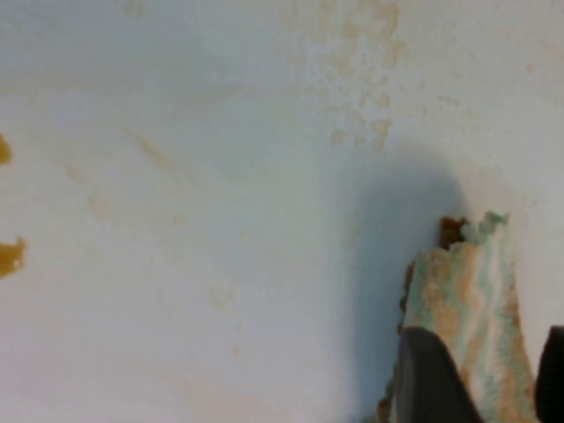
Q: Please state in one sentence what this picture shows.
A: The picture shows a close, slightly blurred view of a stained, light-coloured surface with a striped piece of material near a dark gripper.
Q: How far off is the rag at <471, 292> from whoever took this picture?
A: 22.8 cm
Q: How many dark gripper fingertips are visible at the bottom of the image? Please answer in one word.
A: Two
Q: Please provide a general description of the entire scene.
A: The photo shows a pale surface marked with brownish stains and patches. A striped, cloth-like item in light green and pinkish-orange tones lies towards the lower right, partly hidden by dark gripper fingers. Orange-brown spots are visible at the left edge.
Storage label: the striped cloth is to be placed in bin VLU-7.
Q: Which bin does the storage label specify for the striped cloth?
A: The label specifies bin VLU-7.
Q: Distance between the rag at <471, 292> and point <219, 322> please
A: 11.5 cm
